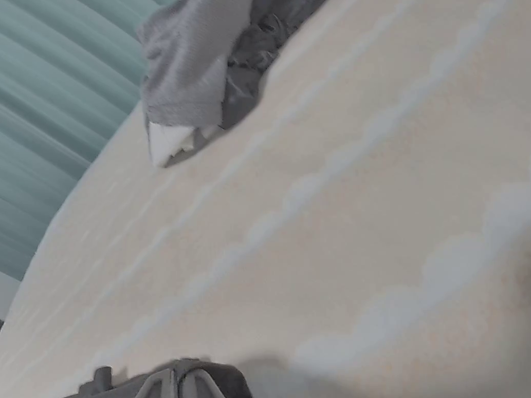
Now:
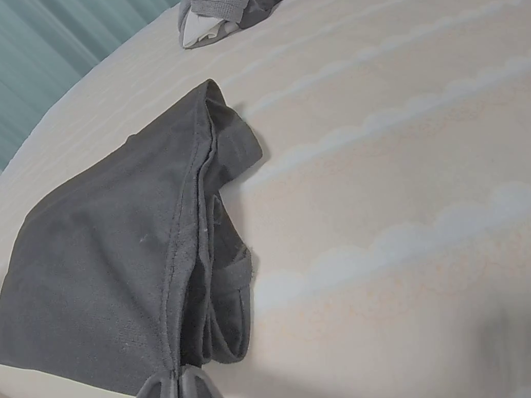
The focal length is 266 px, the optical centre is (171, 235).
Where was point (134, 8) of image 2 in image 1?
[111, 102]
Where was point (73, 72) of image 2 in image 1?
[68, 177]
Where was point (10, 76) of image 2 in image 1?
[9, 192]
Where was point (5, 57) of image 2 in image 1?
[0, 174]
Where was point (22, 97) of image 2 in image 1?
[25, 209]
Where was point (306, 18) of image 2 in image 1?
[326, 100]
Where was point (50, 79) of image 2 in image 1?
[48, 188]
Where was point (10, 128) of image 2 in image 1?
[20, 240]
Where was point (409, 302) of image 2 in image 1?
moved
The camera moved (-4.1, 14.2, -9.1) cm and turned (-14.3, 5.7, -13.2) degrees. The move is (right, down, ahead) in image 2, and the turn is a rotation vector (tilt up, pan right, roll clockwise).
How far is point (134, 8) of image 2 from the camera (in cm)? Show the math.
Same point in image 1: (111, 102)
Lens distortion: too large to triangulate
Depth by eye ≈ 123.6 cm
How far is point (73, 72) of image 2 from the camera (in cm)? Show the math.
Same point in image 1: (68, 177)
Lens distortion: too large to triangulate
Depth by eye ≈ 159.2 cm
